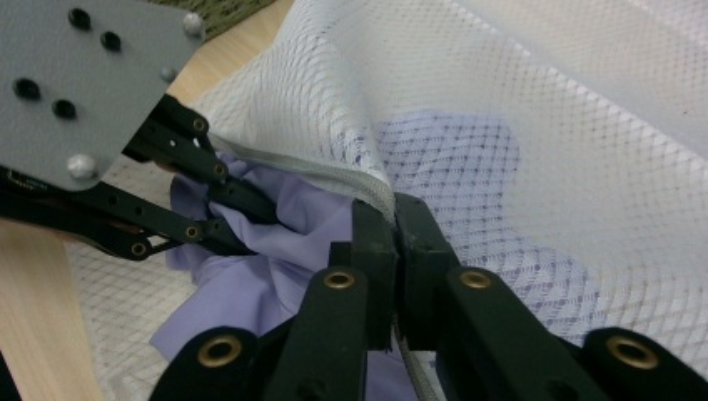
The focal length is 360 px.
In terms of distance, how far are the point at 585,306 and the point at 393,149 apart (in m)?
0.130

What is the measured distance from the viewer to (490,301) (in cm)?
6.5

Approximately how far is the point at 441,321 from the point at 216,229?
12.1 centimetres

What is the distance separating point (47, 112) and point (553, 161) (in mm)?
238

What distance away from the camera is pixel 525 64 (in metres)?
0.246

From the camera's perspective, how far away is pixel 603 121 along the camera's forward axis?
227mm

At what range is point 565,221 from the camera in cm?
20.4

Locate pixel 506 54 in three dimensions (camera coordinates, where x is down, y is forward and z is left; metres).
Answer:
(-0.102, 0.249, -0.106)

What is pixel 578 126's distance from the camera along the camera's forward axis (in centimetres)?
22.8

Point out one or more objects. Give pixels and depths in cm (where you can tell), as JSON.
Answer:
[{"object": "mesh", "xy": [535, 107]}, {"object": "cloth", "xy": [276, 251], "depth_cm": 16.6}]

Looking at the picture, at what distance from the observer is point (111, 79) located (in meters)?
0.098

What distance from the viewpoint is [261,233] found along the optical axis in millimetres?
173

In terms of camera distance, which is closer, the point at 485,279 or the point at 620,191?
the point at 485,279

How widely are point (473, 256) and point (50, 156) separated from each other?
0.177 metres

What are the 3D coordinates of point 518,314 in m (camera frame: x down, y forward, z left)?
(0.019, 0.061, -0.028)

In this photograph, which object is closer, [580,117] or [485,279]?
[485,279]

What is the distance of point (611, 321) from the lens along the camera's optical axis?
179 millimetres

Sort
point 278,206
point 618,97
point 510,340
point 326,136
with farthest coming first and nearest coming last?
point 618,97
point 278,206
point 326,136
point 510,340
